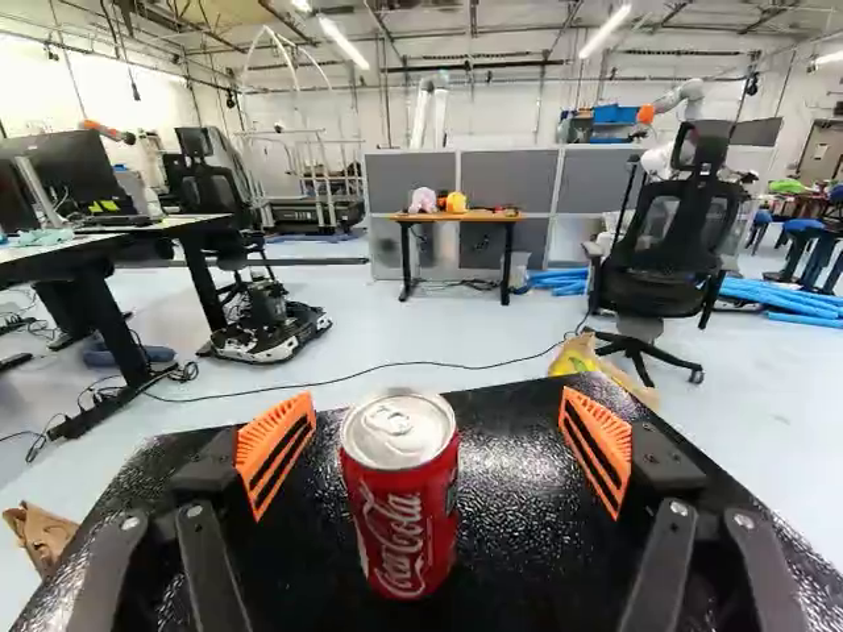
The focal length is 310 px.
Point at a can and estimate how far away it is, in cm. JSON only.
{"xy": [399, 440], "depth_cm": 14.2}
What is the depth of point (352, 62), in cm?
597.0
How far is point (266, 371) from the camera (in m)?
1.758
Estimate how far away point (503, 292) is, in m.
2.622
